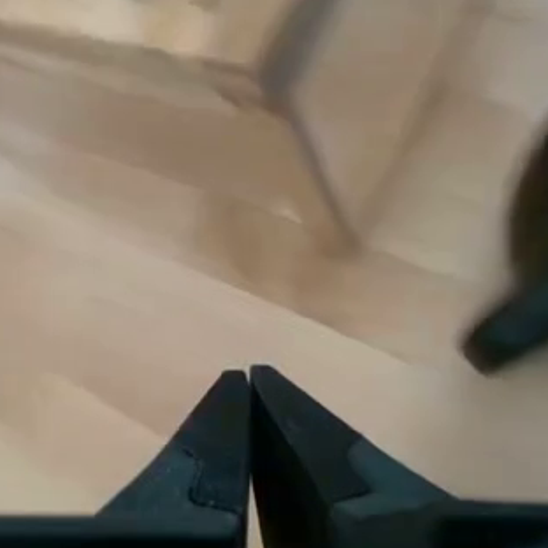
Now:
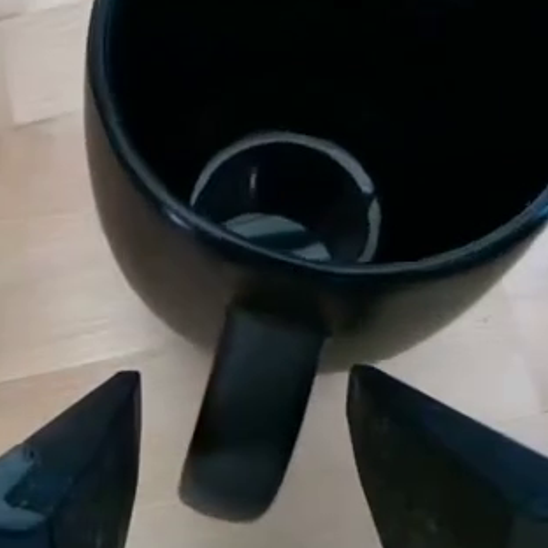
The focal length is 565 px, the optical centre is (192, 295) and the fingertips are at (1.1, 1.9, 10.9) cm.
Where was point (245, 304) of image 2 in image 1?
out of view
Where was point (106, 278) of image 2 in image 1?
[480, 224]
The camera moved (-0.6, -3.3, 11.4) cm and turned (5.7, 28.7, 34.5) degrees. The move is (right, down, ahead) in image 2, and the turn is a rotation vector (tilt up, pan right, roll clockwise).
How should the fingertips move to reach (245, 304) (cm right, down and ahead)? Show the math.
In image 1: out of view, so can't triangulate
Estimated depth ≈ 9.1 cm
Right of the camera = (x - centre x) × depth / focal length = (245 - 192) × 9.1 / 565 = 0.9 cm
Down from the camera = (y - centre y) × depth / focal length = (304 - 295) × 9.1 / 565 = 0.1 cm
From the fingertips = (right, down, depth) - fingertips = (0.9, 0.1, 9.1) - (1.1, 1.9, 10.9) = (-0.2, -1.8, -1.8) cm
Would the fingertips close on that exact spot? no
